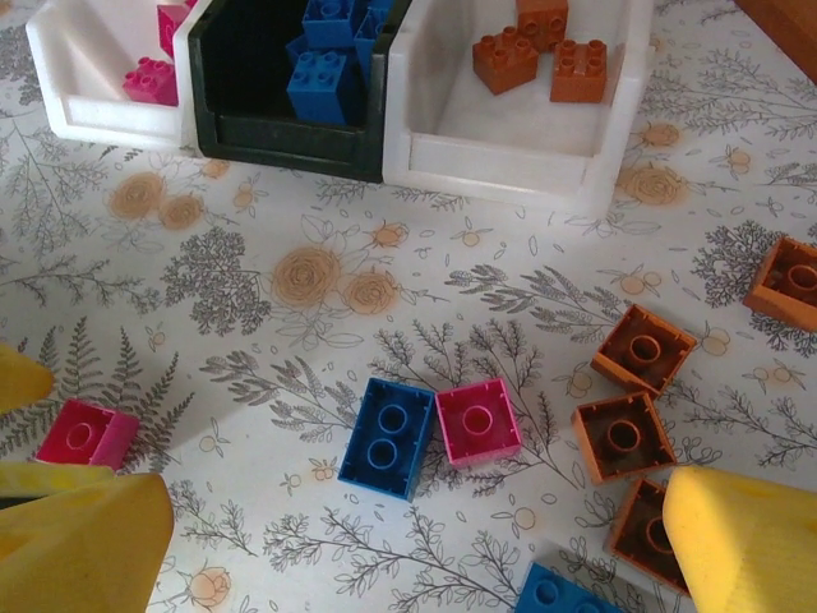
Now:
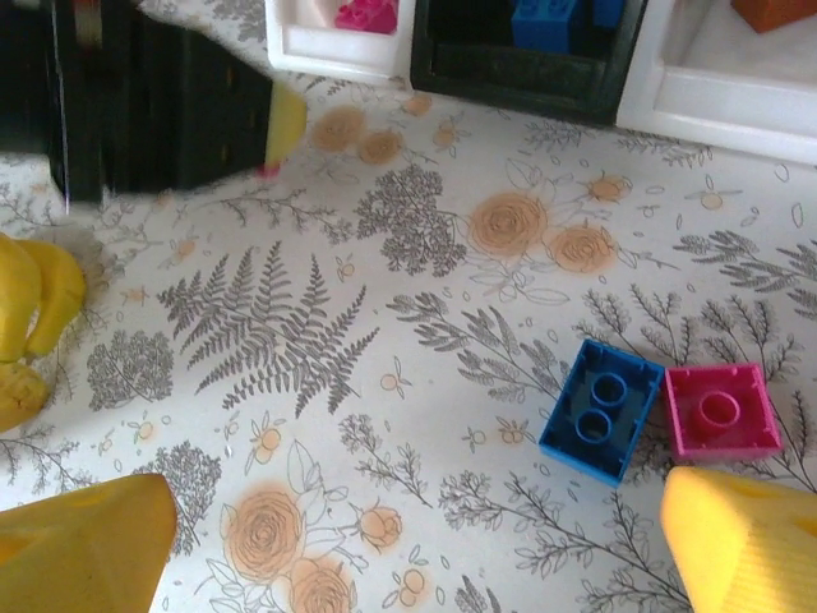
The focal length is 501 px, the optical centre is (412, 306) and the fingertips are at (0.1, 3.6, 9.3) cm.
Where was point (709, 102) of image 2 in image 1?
[450, 162]
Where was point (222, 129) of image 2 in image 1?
out of view
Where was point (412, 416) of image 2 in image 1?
[233, 473]
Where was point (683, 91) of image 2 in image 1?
[429, 153]
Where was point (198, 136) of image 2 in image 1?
out of view
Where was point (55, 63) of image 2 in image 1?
out of view
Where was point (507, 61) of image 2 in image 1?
[284, 131]
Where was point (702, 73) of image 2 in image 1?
[441, 138]
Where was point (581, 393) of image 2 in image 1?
[373, 425]
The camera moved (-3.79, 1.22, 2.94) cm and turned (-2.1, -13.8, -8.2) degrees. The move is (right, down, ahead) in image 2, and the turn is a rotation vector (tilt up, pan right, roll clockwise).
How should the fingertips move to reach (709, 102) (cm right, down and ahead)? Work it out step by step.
In image 1: (450, 162)
Lens distortion: small
With the camera's turn undone = (450, 162) rotated by (2.1, 13.8, 8.2) degrees = (600, 150)
Shift in x = 600 - 709 = -109 px
Pixels from centre = 600 - 412 = 188 px
Depth = (focal length × move right - pixels from centre × move ahead) / shift = (501 × (-3.79) - 188 × 2.94) / (-109) = (-1898.79 - 552.72) / (-109) = -2451.51 / (-109) = 22.5 cm
Right of the camera ≈ 13.6 cm
Down from the camera ≈ -9.3 cm
From the fingertips = (right, down, depth) - fingertips = (13.6, -9.3, 22.5) - (0.1, 3.6, 9.3) = (13.5, -12.9, 13.2) cm
Between the fingers? no
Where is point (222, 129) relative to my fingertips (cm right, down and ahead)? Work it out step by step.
In image 1: out of view, so can't triangulate
Depth ≈ 18.5 cm
Right of the camera = (x - centre x) × depth / focal length = (222 - 412) × 18.5 / 501 = -7.0 cm
Down from the camera = (y - centre y) × depth / focal length = (129 - 306) × 18.5 / 501 = -6.5 cm
From the fingertips = (right, down, depth) - fingertips = (-7.0, -6.5, 18.5) - (0.1, 3.6, 9.3) = (-7.1, -10.1, 9.2) cm
Between the fingers? no
